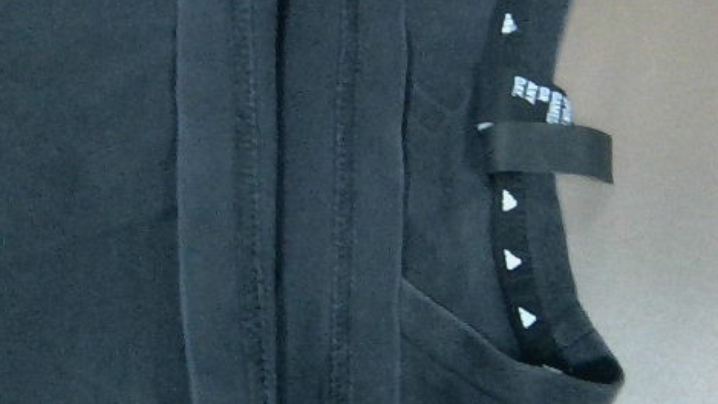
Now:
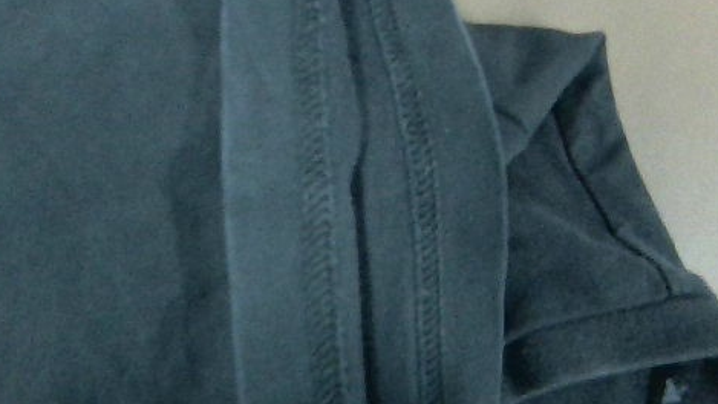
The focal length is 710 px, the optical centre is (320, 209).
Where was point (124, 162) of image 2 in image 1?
out of view
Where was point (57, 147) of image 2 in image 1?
out of view
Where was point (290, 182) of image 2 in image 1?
out of view
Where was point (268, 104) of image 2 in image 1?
out of view
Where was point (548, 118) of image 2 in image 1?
out of view
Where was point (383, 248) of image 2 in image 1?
out of view
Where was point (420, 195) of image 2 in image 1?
out of view
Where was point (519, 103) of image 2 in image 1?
out of view
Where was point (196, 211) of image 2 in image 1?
out of view
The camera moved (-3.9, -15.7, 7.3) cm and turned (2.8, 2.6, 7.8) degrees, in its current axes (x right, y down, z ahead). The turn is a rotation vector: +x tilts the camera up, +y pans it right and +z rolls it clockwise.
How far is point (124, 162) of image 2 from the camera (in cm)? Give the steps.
Same point in image 1: out of view, so can't triangulate
Depth ≈ 16.4 cm
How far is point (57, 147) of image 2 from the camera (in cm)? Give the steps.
Same point in image 1: out of view, so can't triangulate
Depth ≈ 16.2 cm
